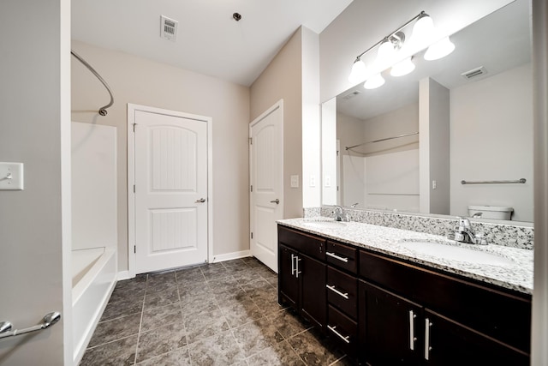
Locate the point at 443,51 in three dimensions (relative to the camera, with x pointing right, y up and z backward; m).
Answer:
(1.03, 0.81, -1.19)

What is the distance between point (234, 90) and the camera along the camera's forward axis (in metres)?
2.95

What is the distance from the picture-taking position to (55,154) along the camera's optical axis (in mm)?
834

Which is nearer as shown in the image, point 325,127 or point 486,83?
point 486,83

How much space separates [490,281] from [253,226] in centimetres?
251

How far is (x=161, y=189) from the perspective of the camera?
246 centimetres

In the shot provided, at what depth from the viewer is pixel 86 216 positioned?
208 cm

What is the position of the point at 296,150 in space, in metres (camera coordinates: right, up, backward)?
(0.24, 0.34, -2.02)

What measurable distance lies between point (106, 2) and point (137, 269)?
268 centimetres

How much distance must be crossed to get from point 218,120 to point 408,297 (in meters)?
2.80

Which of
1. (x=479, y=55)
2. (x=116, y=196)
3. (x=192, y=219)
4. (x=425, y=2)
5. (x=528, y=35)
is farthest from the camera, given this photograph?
(x=192, y=219)

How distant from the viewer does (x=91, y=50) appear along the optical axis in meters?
2.16

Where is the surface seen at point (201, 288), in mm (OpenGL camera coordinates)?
(-757, -1102, -2031)

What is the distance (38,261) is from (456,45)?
2366mm

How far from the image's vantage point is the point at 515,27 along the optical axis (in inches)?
37.6

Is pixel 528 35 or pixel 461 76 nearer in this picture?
pixel 528 35

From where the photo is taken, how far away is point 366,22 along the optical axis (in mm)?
1609

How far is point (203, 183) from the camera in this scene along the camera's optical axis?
2.71m

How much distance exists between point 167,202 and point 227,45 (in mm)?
2019

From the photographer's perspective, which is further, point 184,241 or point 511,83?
point 184,241

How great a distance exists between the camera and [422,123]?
4.32 feet

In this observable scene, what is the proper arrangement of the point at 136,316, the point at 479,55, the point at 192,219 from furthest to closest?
the point at 192,219
the point at 136,316
the point at 479,55

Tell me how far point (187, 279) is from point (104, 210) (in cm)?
120
